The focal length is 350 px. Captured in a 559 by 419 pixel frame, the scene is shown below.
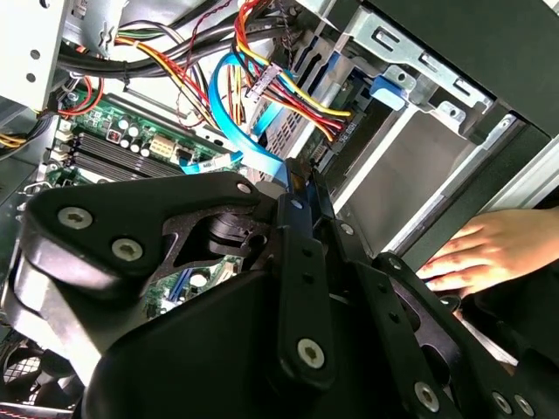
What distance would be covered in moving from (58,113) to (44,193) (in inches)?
9.11

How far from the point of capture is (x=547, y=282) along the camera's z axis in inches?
18.14

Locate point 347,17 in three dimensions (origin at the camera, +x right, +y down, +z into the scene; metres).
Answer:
(0.027, -0.075, 0.136)

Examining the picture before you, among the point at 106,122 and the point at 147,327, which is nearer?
the point at 147,327

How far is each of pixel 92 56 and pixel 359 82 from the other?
0.603 ft

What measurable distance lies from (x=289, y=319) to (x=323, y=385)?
0.014 m

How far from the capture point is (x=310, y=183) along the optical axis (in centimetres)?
15.2

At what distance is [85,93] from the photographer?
11.24 inches

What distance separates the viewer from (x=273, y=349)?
0.064 m

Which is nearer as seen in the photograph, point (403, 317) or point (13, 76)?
point (403, 317)

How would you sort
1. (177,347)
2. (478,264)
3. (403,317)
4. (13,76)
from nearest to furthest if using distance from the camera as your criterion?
(177,347) < (403,317) < (13,76) < (478,264)

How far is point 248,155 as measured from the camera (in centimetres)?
15.8

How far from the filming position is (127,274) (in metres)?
0.065

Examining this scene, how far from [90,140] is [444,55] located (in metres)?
0.283

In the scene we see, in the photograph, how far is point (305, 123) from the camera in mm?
190

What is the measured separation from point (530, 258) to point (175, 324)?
0.481 m

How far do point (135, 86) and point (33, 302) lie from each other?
0.265 metres

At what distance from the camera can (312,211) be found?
0.451ft

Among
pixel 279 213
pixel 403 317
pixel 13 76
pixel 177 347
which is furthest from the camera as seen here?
pixel 13 76

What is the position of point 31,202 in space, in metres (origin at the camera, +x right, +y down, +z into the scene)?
(-0.049, -0.001, 0.068)

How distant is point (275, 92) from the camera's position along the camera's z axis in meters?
0.158

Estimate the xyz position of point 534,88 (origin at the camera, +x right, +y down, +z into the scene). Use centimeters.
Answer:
(11.7, -5.5, 15.7)

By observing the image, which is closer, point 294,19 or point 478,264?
point 294,19
